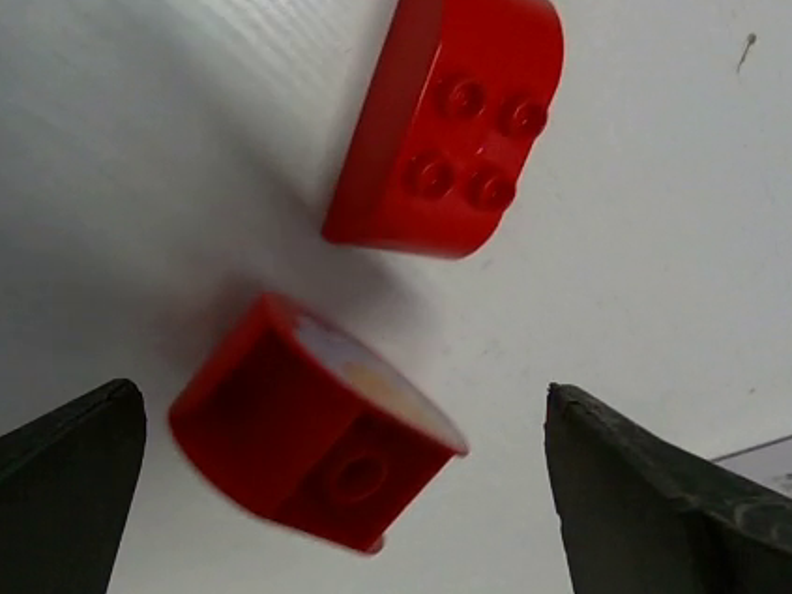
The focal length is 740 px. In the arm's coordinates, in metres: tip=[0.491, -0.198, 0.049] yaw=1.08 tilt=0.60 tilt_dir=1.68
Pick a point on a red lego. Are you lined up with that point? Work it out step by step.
Red lego: pixel (454, 113)
Where the gripper would land if lowered straight down: (341, 399)
Error right in the picture ~ 0.029 m
Error up in the picture ~ 0.052 m
Picture right, in the arm's axes = (cos(yaw), sin(yaw)) = (cos(1.08), sin(1.08)) = (0.471, 0.882)
Picture up, in the arm's axes = (-sin(yaw), cos(yaw)) = (-0.882, 0.471)
Move = error right * picture right + error up * picture up = 0.029 * (0.471, 0.882) + 0.052 * (-0.882, 0.471) = (-0.032, 0.050) m
Target = tip + move = (0.491, -0.198) + (-0.032, 0.050) = (0.459, -0.148) m
Distance to move = sqrt((-0.032)**2 + 0.050**2) = 0.059 m
Lined up (within 0.02 m)? 0.059 >= 0.02, so no
